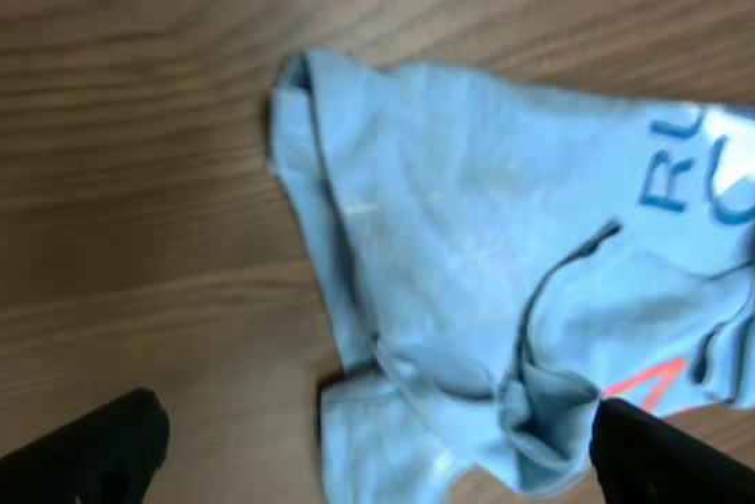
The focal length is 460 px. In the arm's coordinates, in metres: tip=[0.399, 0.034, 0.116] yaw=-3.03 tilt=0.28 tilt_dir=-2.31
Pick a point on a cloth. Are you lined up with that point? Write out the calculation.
Cloth: at (543, 233)
Spot straight below the gripper: (323, 259)
Gap right in the image ≈ 0.097 m
Gap up in the image ≈ 0.012 m
Image right, in the arm's axes = (cos(yaw), sin(yaw)) = (cos(-3.03), sin(-3.03)) = (-0.994, -0.111)
Image up, in the arm's axes = (-sin(yaw), cos(yaw)) = (0.111, -0.994)
Move = gap right × image right + gap up × image up = 0.097 × (-0.994, -0.111) + 0.012 × (0.111, -0.994) = (-0.095, -0.023) m
Target = tip + move = (0.399, 0.034) + (-0.095, -0.023) = (0.304, 0.011) m
Distance to move = √((-0.095)² + (-0.023)²) = 0.098 m
Lined up (within 0.02 m)? 0.098 ≥ 0.02, so no
